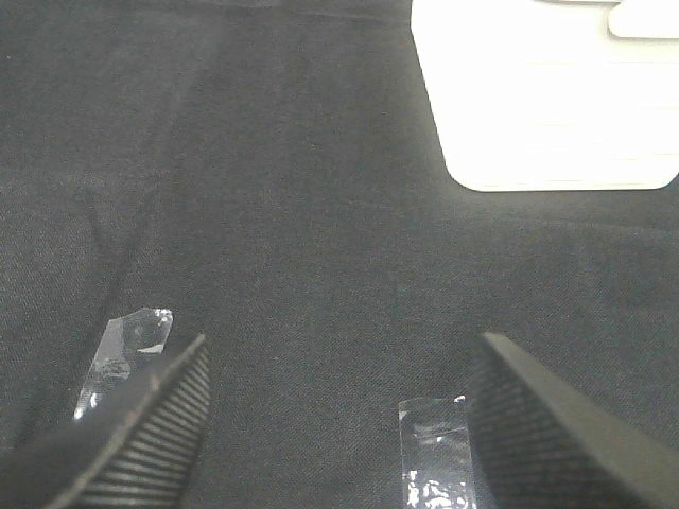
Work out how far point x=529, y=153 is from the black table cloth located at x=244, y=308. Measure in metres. Roughly 0.271 metres in a straight line.
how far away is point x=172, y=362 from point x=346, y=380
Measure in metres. About 0.284 metres apart.
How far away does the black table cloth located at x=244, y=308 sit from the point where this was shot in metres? Approximately 0.401 metres.
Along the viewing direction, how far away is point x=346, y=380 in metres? Point x=346, y=380 sits about 0.370 metres away.
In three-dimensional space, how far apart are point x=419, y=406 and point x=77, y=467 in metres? It's about 0.318 metres.
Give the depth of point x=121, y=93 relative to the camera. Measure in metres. It's about 0.550 metres away.
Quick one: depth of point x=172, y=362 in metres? Around 0.100 metres.
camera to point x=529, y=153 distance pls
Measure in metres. It's 0.456 metres away.
